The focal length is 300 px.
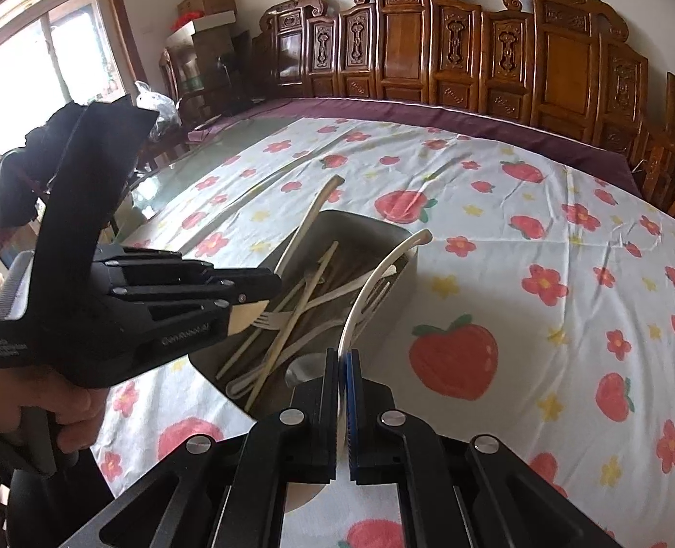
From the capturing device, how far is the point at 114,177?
76 millimetres

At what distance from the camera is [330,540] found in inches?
5.76

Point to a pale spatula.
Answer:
[312, 216]

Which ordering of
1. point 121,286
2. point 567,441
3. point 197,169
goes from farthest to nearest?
point 197,169, point 567,441, point 121,286

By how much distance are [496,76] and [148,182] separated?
1.255 meters

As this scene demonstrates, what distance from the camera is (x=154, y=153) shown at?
1.400m

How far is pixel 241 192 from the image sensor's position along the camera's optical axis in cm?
49.6

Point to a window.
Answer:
[29,56]

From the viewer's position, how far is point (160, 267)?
15.4 cm

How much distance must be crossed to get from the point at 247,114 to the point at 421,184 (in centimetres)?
136.1

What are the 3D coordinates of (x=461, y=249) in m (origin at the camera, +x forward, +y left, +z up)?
(0.318, -0.140, 0.029)

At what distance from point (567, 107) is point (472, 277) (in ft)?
3.412

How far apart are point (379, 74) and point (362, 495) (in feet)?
4.830

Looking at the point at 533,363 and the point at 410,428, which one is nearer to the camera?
the point at 410,428

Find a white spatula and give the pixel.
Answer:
[357, 302]

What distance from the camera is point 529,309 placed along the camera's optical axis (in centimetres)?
24.7

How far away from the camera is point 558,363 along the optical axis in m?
0.203

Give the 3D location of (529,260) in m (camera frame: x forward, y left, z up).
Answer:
(0.289, -0.218, 0.018)

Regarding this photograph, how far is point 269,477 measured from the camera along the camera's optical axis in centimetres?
5.4

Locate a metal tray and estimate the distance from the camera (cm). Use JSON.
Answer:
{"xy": [363, 220], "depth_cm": 29.8}

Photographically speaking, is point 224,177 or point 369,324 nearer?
point 369,324
